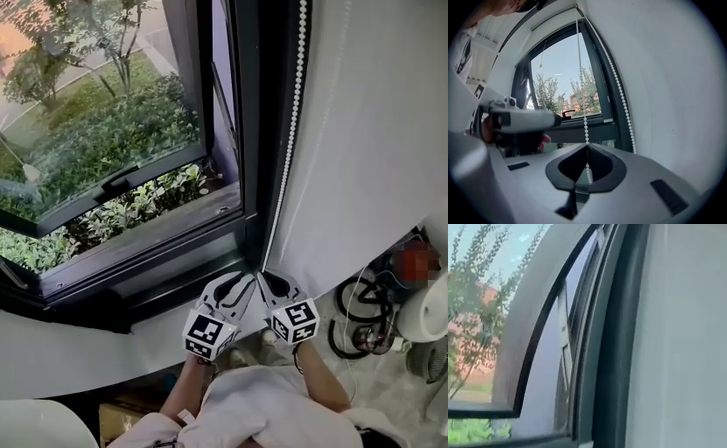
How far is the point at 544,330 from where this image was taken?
42.2 cm

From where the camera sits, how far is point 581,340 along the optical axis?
0.885ft

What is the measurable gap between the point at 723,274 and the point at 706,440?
1.005ft

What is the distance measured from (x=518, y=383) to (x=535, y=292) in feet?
0.721

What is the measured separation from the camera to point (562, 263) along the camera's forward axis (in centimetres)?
43.7

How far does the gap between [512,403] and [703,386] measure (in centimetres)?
42.3

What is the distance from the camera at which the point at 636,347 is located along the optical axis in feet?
0.946

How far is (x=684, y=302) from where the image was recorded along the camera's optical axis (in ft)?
0.840

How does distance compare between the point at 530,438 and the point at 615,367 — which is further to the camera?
the point at 615,367

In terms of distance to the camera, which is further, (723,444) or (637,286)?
(637,286)

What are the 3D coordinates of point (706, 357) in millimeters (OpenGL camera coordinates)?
(180, -23, -193)

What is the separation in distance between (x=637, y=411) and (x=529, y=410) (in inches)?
11.16

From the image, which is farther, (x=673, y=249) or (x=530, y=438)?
(x=673, y=249)

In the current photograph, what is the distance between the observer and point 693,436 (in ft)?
0.523

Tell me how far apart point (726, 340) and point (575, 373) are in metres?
0.248

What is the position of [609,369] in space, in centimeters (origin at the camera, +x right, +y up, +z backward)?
(3.6, -5.7, -26.8)

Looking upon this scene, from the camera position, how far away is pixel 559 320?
1.248 feet

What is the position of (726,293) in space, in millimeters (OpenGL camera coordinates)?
(225, 95, -205)

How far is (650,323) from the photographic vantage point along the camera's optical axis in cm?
29.0

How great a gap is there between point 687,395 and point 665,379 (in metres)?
0.046

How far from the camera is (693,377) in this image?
0.195 metres

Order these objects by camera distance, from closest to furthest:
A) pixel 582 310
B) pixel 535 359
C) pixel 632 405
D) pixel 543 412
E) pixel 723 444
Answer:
1. pixel 723 444
2. pixel 632 405
3. pixel 582 310
4. pixel 543 412
5. pixel 535 359

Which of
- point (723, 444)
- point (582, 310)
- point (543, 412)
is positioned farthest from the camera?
point (543, 412)
